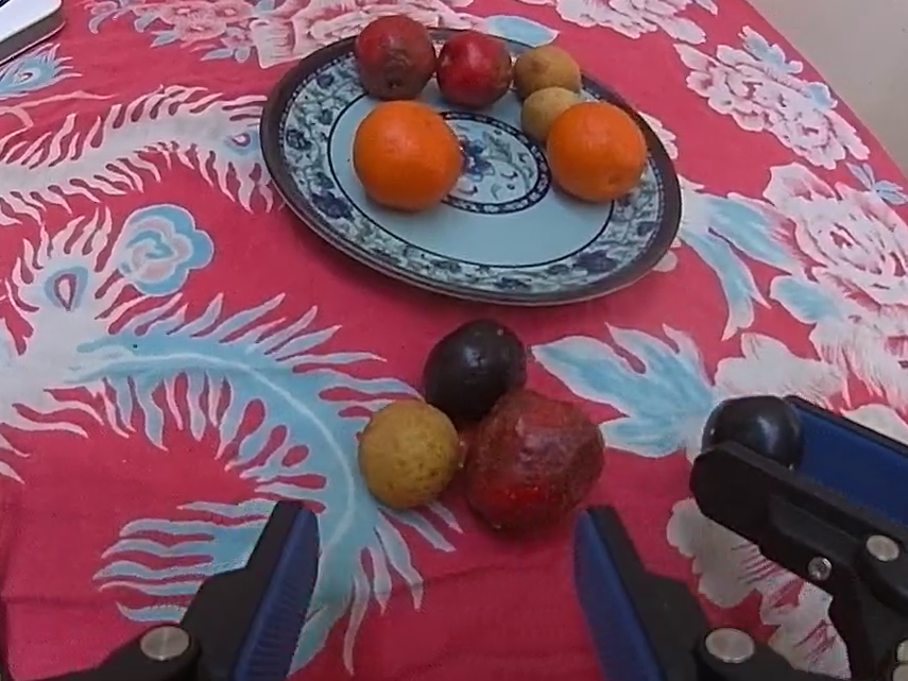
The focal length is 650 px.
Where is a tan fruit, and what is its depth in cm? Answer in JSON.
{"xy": [542, 106], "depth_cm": 22.5}
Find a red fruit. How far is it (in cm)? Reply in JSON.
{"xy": [477, 68], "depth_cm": 22.2}
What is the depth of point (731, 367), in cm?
19.7
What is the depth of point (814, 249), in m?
0.243
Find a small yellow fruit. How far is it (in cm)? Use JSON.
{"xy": [406, 447], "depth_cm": 14.2}
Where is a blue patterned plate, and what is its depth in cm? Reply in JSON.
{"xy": [507, 236], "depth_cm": 20.6}
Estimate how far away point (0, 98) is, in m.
0.209
